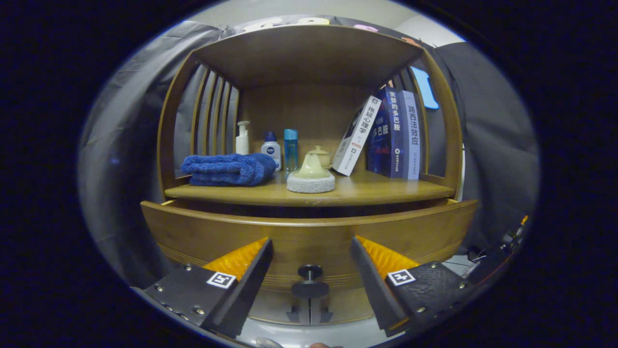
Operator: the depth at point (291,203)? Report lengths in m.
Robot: Roughly 0.201 meters.
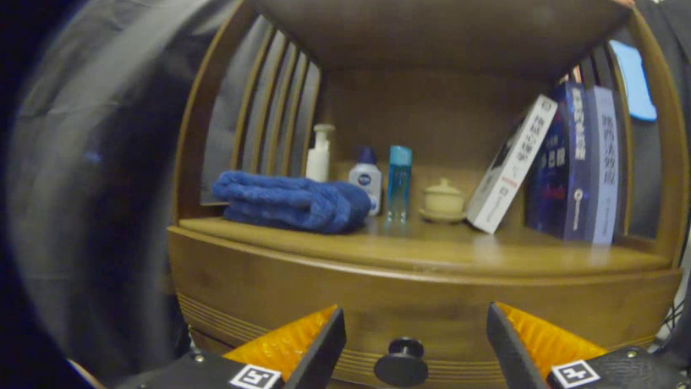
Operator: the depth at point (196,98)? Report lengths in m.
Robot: Roughly 0.278 meters.
